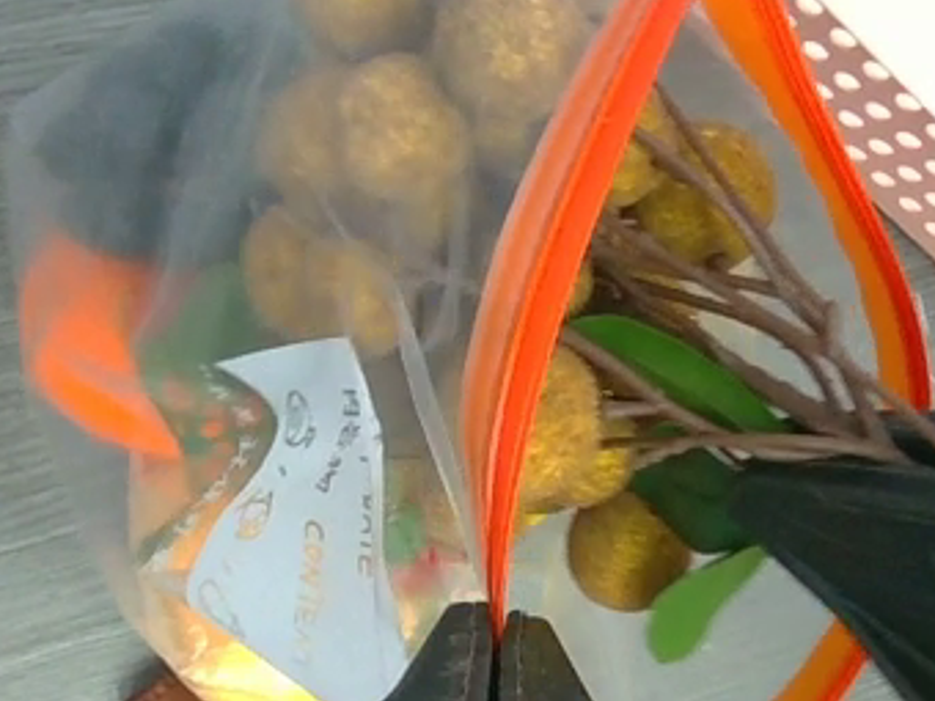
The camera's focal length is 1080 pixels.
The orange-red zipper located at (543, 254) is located 2 inches from the end effector's fingertips.
